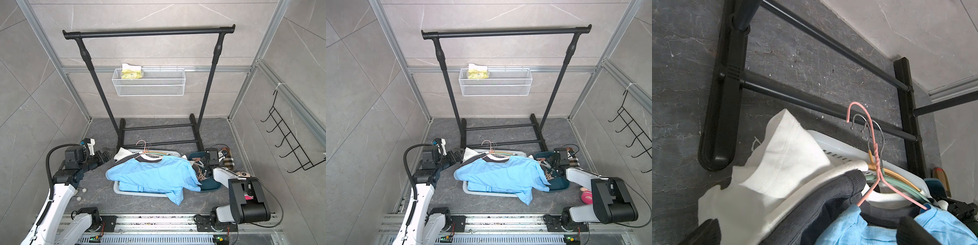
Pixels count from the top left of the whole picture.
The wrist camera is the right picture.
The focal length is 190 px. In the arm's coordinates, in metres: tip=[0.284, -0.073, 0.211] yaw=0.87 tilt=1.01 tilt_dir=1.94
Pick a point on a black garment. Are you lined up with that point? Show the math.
Black garment: pixel (817, 205)
Going straight down, the gripper lands at: (712, 213)
Gap right in the image ~ 0.061 m
Gap up in the image ~ 0.010 m
Image right, in the arm's axes = (cos(yaw), sin(yaw)) = (cos(0.87), sin(0.87)) = (0.645, 0.764)
Image up, in the arm's axes = (-sin(yaw), cos(yaw)) = (-0.764, 0.645)
Move = gap right * image right + gap up * image up = 0.061 * (0.645, 0.764) + 0.010 * (-0.764, 0.645) = (0.032, 0.053) m
Goal = tip + move = (0.284, -0.073) + (0.032, 0.053) = (0.316, -0.020) m
Distance to move = sqrt(0.032**2 + 0.053**2) = 0.062 m
Lined up (within 0.02 m)? 0.062 >= 0.02, so no
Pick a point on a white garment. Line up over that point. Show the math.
White garment: pixel (780, 159)
Going straight down, the gripper lands at: (712, 213)
Gap right in the image ~ 0.027 m
Gap up in the image ~ 0.048 m
Image right, in the arm's axes = (cos(yaw), sin(yaw)) = (cos(0.87), sin(0.87)) = (0.645, 0.764)
Image up, in the arm's axes = (-sin(yaw), cos(yaw)) = (-0.764, 0.645)
Move = gap right * image right + gap up * image up = 0.027 * (0.645, 0.764) + 0.048 * (-0.764, 0.645) = (-0.019, 0.052) m
Goal = tip + move = (0.284, -0.073) + (-0.019, 0.052) = (0.265, -0.021) m
Distance to move = sqrt((-0.019)**2 + 0.052**2) = 0.055 m
Lined up to begin with (within 0.02 m)? 0.055 >= 0.02, so no
